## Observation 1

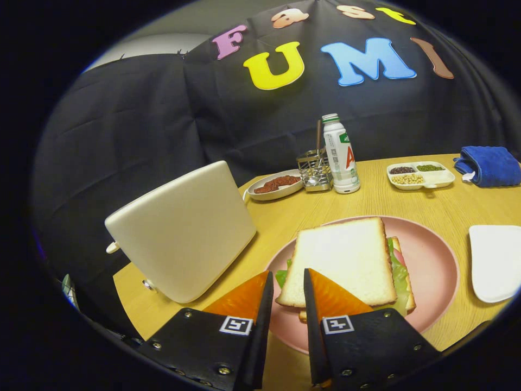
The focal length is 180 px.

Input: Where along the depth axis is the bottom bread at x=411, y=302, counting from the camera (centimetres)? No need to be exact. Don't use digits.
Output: Eight centimetres.
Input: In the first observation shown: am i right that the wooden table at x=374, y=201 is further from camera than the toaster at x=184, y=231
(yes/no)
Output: Yes.
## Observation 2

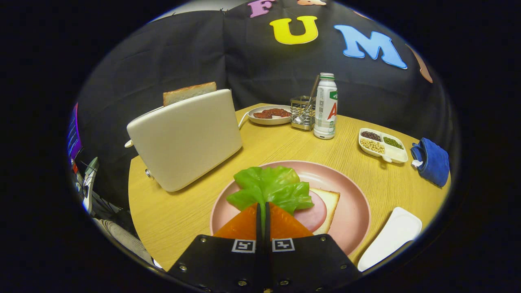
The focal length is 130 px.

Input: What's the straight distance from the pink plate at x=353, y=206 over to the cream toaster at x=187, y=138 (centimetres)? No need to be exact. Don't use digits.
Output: Thirty-one centimetres.
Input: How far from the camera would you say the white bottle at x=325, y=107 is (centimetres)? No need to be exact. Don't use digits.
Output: Thirty centimetres.
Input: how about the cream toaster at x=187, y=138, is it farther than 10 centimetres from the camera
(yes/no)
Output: Yes.
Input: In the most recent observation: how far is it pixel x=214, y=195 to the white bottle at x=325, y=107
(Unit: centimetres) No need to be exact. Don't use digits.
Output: Thirty-four centimetres.
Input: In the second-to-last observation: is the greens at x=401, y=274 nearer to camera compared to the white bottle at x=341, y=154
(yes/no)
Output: Yes.
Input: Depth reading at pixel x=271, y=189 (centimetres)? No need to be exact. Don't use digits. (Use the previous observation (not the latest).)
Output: Fifty-six centimetres.
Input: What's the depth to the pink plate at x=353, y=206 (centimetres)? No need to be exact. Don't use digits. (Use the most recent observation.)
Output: Fifteen centimetres.
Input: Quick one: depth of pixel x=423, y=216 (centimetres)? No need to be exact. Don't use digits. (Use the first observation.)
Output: Nineteen centimetres.
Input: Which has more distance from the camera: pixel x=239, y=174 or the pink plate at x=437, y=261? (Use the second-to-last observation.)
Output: Pixel x=239, y=174.
